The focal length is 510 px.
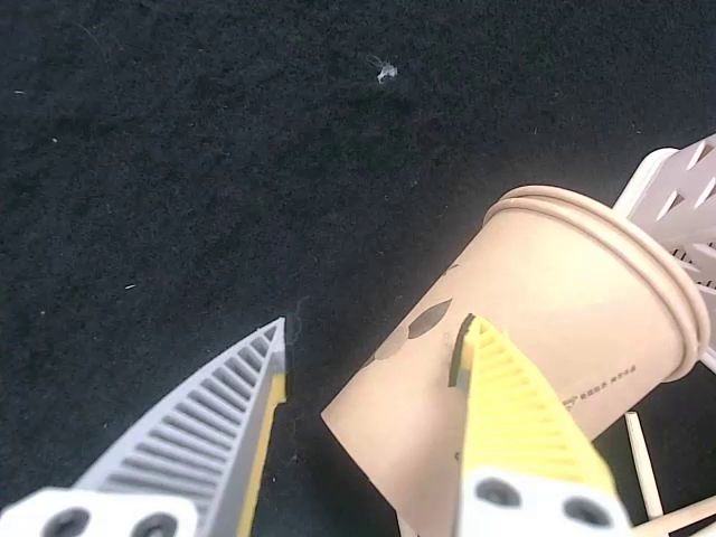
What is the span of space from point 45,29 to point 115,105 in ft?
0.112

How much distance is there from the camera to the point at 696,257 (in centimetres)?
17.0

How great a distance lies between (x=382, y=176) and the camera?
19.1 centimetres

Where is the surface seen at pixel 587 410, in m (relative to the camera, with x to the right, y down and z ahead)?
(0.060, 0.037, 0.127)

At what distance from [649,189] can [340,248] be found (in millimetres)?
129

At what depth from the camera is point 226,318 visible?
0.563ft

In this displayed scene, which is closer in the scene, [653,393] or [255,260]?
[255,260]

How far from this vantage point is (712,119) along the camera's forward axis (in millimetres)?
229

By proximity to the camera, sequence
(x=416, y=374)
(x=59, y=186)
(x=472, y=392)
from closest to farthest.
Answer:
(x=472, y=392) → (x=416, y=374) → (x=59, y=186)

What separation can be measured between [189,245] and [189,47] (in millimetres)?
71

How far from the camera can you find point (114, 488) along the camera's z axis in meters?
0.079

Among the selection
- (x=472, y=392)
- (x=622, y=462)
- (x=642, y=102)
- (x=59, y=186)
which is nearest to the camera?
(x=472, y=392)

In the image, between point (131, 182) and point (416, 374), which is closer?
point (416, 374)

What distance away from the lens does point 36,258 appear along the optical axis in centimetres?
16.2

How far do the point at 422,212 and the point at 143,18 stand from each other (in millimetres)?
120

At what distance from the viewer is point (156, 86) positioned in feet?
0.580

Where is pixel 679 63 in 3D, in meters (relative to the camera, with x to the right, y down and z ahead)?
(0.152, -0.090, 0.230)

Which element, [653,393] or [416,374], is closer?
[416,374]

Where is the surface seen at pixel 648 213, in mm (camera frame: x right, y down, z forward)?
(115, -18, 194)

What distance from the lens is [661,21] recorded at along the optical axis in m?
0.233

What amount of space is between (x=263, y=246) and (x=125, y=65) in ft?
0.255

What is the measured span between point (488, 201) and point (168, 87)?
125 millimetres

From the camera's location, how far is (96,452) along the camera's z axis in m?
0.158
